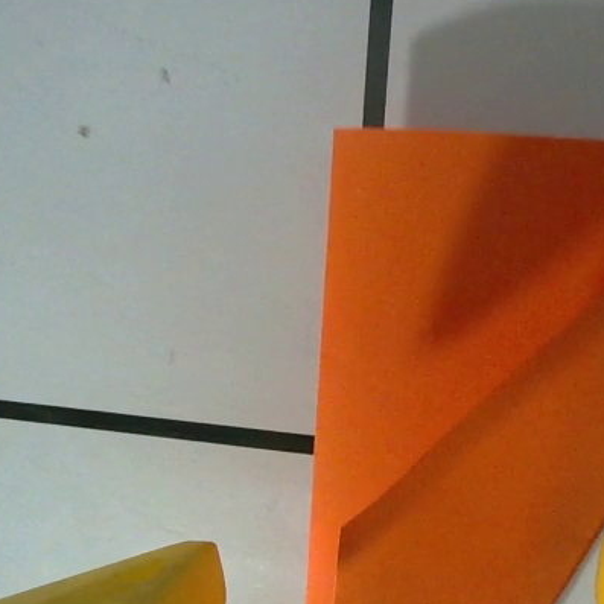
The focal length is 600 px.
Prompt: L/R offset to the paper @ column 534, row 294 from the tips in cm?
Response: Right: 2.3 centimeters.

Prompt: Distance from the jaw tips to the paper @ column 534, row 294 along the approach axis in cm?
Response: Around 3.1 centimeters.

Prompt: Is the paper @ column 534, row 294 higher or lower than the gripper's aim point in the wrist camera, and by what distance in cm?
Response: Up: 3.4 centimeters.

